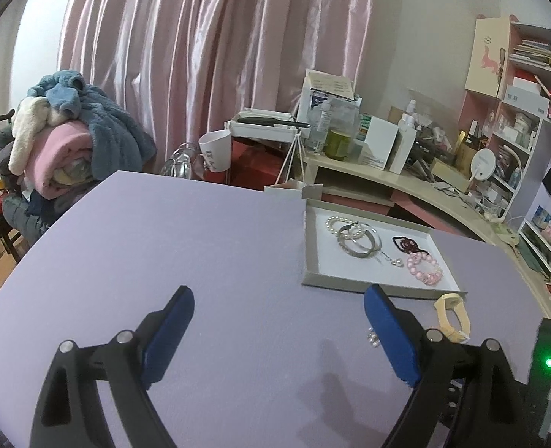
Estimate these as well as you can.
Estimate depth: the spot at pixel (385, 216).
Answer: Approximately 44 centimeters.
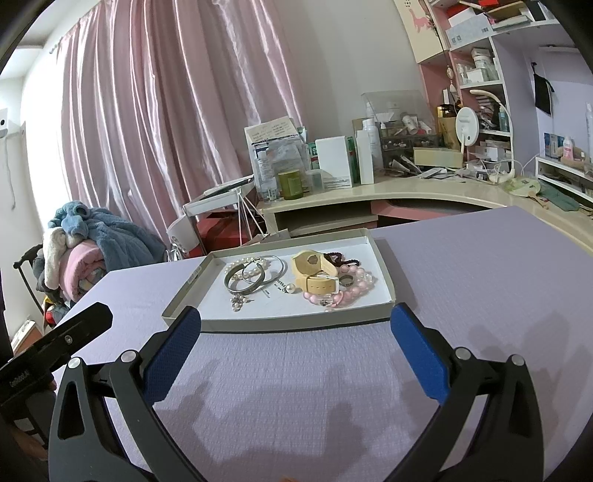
Estimate depth: the spot at pixel (149, 122).
Answer: Approximately 86 centimeters.
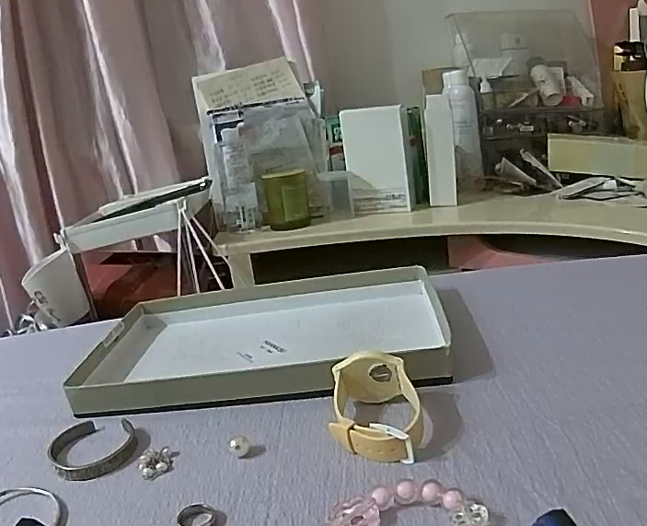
Estimate depth: the spot at pixel (64, 429).
Answer: Approximately 37 centimeters.
